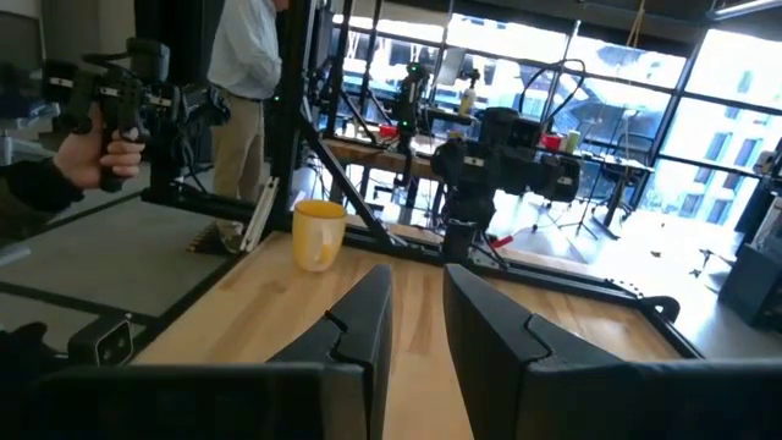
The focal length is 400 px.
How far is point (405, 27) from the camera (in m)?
3.995
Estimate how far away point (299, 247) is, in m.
0.638
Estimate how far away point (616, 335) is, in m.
0.652
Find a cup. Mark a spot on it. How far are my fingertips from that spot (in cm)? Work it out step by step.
Where the fingertips would meet: pixel (427, 285), depth ≈ 10.9 cm
Cup: pixel (319, 215), depth ≈ 66.5 cm
Ahead = object depth - fingertip depth = 66.5 - 10.9 = 55.6 cm
Right of the fingertips ≈ -12.6 cm
Down from the fingertips ≈ -2.2 cm
Straight-line distance = √(ahead² + right² + down²) = √(55.6² + (-12.6)² + (-2.2)²) = 57.1 cm
